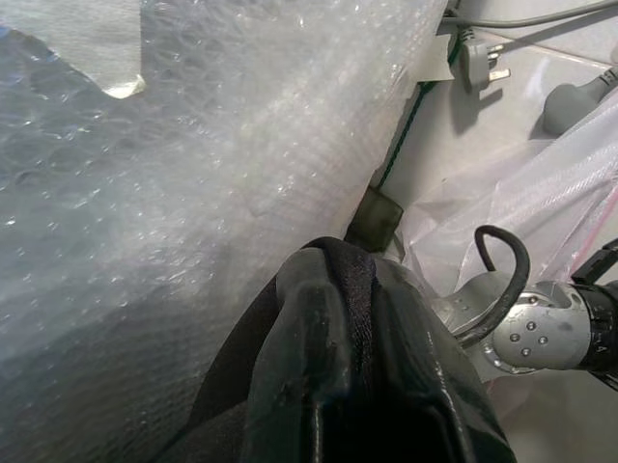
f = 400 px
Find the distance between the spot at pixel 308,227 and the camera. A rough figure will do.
0.27 m
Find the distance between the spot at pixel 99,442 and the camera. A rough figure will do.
0.19 m
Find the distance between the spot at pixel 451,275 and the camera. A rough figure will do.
0.45 m
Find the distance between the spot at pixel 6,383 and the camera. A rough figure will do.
0.13 m
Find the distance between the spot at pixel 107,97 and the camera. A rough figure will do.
0.11 m
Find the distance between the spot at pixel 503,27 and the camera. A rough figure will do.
0.41 m
